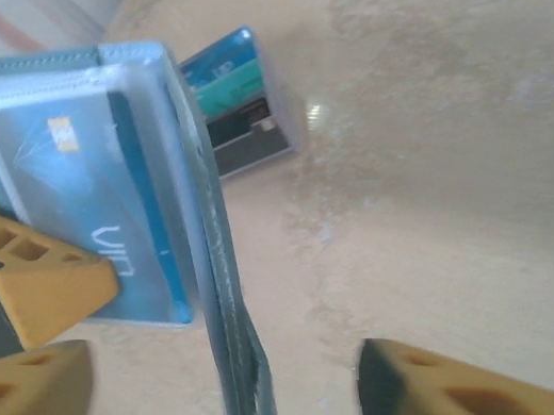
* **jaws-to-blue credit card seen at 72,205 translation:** 5.3 cm left, 0.9 cm up, 5.8 cm forward
